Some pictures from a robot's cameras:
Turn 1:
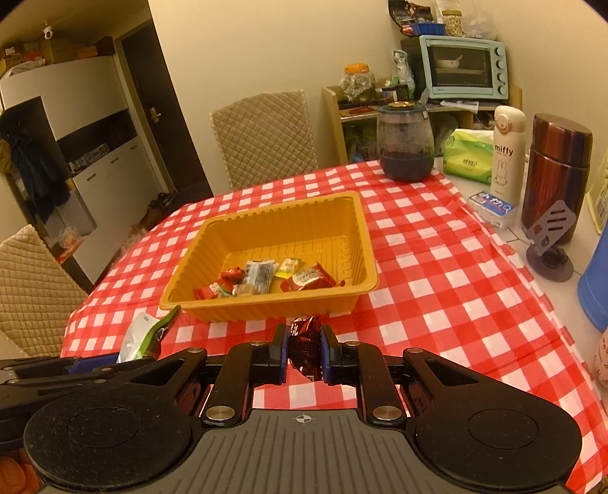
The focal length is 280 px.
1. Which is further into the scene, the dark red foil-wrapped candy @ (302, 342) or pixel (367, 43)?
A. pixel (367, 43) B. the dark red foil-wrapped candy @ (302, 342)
A. pixel (367, 43)
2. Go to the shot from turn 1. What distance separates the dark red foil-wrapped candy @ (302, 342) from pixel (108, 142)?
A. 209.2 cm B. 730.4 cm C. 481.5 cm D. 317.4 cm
D. 317.4 cm
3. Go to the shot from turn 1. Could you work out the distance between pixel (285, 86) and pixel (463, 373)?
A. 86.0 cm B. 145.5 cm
B. 145.5 cm
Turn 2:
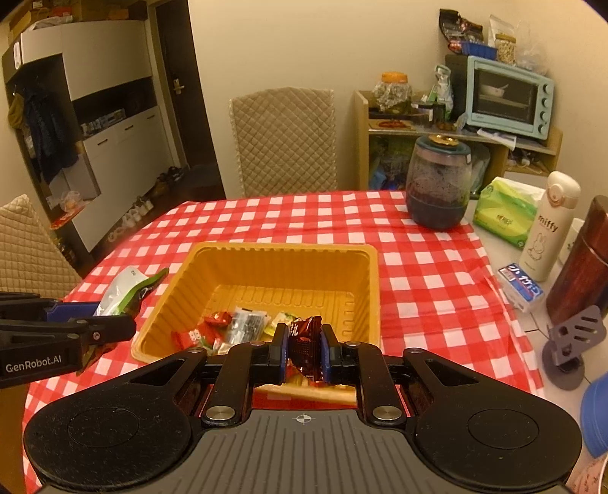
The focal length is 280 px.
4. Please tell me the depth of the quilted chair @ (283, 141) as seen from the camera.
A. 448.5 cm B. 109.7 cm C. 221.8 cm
B. 109.7 cm
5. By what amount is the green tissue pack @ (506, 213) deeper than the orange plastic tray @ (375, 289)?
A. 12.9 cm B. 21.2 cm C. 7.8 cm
A. 12.9 cm
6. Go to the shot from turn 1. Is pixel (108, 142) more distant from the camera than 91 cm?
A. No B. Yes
B. Yes
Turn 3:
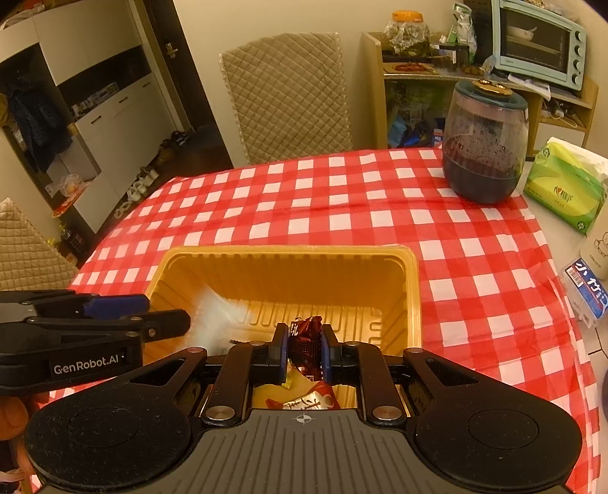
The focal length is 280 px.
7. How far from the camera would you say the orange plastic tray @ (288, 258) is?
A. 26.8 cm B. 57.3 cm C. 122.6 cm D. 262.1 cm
A. 26.8 cm
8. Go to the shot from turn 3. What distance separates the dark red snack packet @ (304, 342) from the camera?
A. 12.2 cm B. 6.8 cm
A. 12.2 cm
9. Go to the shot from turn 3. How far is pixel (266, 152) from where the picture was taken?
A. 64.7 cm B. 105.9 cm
B. 105.9 cm
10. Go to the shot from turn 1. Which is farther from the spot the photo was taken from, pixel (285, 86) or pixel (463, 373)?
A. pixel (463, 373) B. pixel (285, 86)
B. pixel (285, 86)
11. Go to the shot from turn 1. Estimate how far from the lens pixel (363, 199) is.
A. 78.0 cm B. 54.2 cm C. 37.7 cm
B. 54.2 cm
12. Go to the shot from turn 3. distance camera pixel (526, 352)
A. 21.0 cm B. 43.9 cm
A. 21.0 cm
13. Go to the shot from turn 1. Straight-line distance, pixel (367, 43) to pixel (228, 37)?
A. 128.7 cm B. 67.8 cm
B. 67.8 cm
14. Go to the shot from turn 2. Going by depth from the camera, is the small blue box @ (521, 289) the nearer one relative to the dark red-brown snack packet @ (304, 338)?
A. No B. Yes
A. No
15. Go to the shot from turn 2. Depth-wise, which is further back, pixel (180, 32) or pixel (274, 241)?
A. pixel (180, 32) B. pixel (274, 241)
A. pixel (180, 32)
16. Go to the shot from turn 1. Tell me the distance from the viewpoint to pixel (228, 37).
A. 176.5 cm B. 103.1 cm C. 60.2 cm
B. 103.1 cm
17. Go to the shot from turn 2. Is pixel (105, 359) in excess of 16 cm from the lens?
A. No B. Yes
B. Yes
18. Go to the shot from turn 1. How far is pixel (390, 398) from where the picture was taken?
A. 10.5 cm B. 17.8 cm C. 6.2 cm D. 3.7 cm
C. 6.2 cm
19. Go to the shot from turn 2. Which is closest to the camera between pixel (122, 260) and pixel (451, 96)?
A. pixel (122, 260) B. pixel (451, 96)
A. pixel (122, 260)
